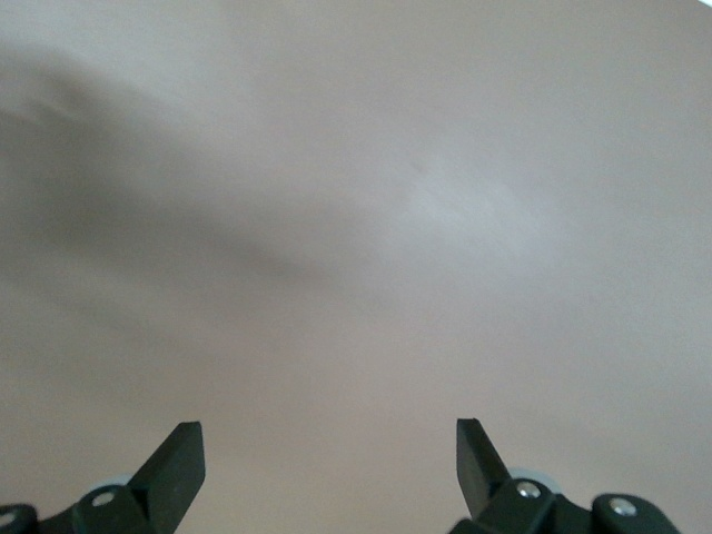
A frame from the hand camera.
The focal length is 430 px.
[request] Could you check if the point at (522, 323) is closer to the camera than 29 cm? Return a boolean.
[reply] false
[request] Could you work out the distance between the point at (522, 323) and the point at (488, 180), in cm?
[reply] 17.0 cm
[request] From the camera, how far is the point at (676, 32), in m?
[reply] 0.450 m
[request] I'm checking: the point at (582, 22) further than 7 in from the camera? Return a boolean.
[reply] true
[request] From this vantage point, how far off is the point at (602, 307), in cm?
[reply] 49.6 cm
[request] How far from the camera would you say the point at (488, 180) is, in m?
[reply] 0.478 m
